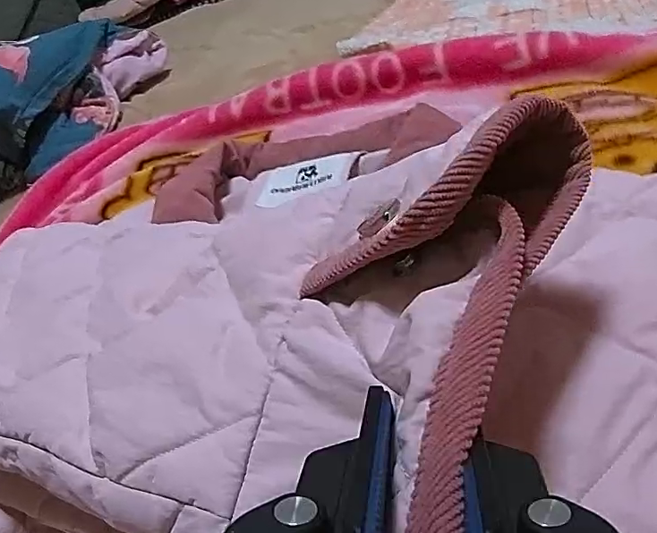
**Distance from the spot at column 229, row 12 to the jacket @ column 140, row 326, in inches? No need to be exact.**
About 56 inches.

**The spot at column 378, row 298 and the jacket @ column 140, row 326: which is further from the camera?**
The jacket @ column 140, row 326, it's more distant.

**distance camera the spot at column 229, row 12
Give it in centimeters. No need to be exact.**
140 centimeters or so.

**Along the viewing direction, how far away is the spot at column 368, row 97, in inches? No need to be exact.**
I'd say 21 inches.

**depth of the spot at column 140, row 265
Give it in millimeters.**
About 257 millimeters from the camera.

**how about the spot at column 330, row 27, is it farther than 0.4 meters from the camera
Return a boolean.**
true

